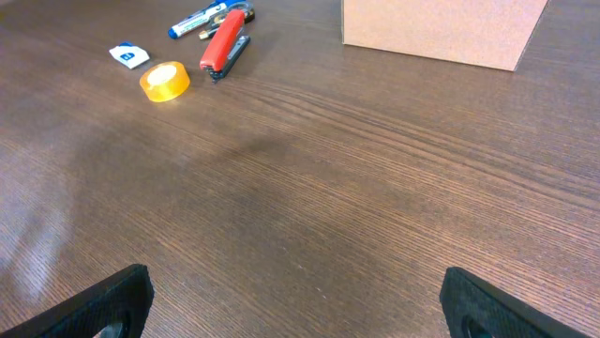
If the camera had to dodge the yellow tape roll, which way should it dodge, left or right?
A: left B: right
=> B
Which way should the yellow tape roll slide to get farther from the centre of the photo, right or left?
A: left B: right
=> A
